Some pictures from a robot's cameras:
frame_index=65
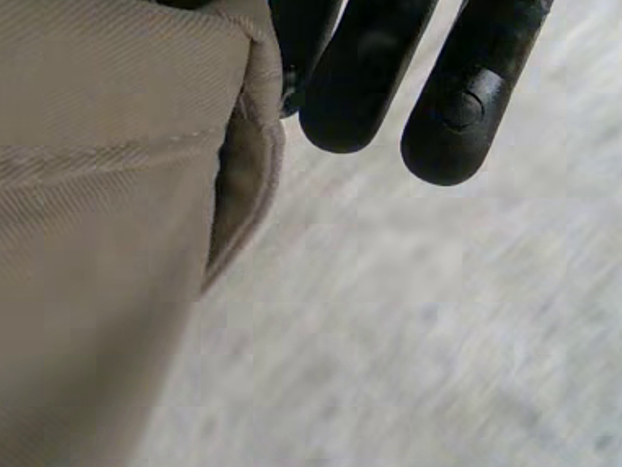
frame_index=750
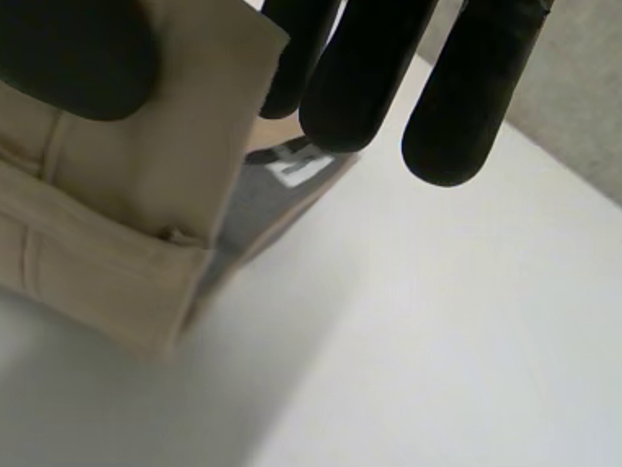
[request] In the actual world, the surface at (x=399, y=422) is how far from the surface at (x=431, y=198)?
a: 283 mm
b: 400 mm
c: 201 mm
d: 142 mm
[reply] c
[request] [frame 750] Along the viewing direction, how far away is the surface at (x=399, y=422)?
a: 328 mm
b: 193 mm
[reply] a
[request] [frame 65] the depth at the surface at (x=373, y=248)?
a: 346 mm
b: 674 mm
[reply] b
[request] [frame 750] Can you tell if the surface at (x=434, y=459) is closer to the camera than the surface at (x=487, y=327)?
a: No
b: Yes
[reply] b
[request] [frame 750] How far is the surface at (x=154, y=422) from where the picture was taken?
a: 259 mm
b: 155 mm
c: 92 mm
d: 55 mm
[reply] a
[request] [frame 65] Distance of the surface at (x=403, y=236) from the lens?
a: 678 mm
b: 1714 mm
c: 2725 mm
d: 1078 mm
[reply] a
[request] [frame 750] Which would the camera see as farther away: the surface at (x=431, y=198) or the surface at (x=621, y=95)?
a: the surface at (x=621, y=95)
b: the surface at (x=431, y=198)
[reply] a
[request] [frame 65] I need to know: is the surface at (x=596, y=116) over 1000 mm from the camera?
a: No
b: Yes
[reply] a
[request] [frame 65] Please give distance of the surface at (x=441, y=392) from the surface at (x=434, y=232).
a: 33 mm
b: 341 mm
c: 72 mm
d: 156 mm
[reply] d
